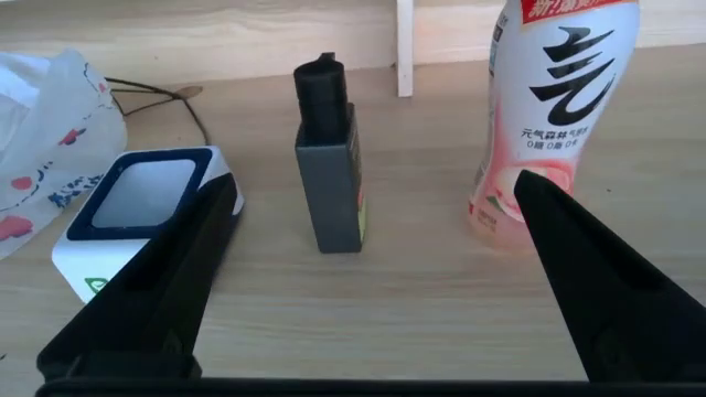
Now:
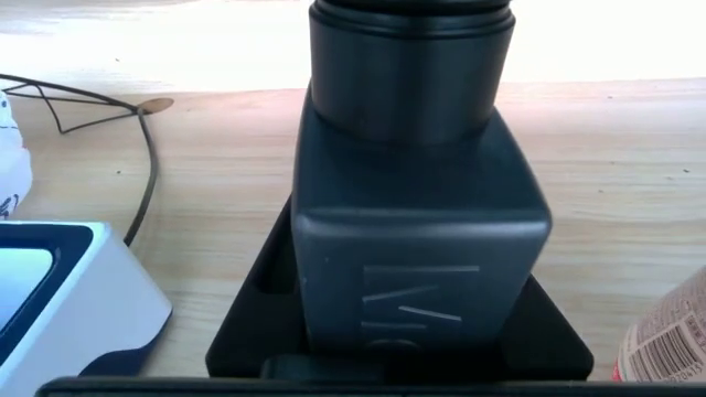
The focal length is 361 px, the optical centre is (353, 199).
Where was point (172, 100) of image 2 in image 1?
[201, 88]
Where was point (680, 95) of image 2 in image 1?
hidden
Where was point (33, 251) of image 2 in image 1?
[184, 161]
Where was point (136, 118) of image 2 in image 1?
[181, 102]
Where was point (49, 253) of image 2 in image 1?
[192, 160]
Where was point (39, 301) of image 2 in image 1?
[198, 177]
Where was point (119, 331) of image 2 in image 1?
hidden
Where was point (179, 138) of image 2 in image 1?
[216, 113]
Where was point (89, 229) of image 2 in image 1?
[209, 150]
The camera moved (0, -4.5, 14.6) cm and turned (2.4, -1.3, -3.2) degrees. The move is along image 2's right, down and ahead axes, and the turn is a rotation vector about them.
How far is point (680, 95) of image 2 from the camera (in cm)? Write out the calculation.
Same point in image 1: hidden, so can't triangulate
Depth ≈ 29.0 cm
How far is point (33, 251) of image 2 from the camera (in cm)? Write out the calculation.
Same point in image 1: (184, 161)
Lens distortion: small
Corrected for the turn = (184, 161) rotated by (-2.4, 1.3, 3.2) degrees = (196, 168)
Parallax in x = 196 - 33 = 163 px
Pixels from centre = 196 - 353 = -157 px
Depth = (focal length * move right - pixels from centre * move ahead) / parallax = (361 * 0 - (-157) * 14.6) / 163 = (0 - (-2292.2)) / 163 = 2292.2 / 163 = 14.1 cm
